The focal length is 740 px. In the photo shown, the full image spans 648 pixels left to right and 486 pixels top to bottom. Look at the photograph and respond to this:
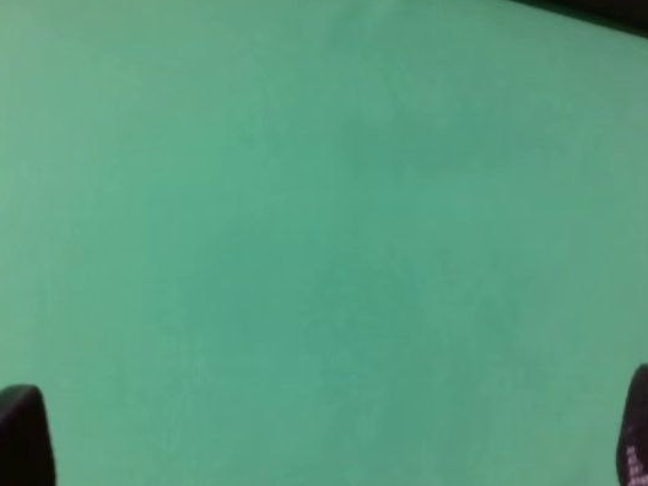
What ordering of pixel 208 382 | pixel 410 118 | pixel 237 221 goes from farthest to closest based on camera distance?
pixel 410 118
pixel 237 221
pixel 208 382

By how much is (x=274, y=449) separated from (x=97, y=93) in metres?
0.24

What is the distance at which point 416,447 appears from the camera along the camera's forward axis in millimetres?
352

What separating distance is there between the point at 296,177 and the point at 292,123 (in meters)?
0.04

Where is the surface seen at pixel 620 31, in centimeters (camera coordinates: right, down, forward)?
(19.8, -14.1, 51.0)

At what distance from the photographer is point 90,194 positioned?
0.41 meters

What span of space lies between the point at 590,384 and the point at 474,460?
0.241 feet

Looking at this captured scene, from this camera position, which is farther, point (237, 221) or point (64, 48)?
point (64, 48)

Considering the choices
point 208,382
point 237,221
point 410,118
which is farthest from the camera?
point 410,118

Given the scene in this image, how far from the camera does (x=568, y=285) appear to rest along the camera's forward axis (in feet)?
1.33

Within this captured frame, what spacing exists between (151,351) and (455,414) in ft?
0.49

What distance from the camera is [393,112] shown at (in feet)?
1.51

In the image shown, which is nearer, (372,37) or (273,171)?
(273,171)

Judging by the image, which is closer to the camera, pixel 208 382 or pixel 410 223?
pixel 208 382

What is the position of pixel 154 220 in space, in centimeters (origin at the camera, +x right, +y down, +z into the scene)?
(-9.3, -1.2, 40.5)

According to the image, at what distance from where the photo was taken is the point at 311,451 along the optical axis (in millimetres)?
347

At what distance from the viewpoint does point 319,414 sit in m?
0.36

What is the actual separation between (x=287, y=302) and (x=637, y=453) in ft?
0.92

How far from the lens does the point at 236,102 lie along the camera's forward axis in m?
0.45

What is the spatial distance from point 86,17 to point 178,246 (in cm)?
18.5

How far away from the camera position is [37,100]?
1.451 feet

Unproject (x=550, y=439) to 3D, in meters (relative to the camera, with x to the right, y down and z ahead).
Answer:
(0.107, 0.093, 0.360)

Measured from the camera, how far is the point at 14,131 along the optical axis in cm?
42.8
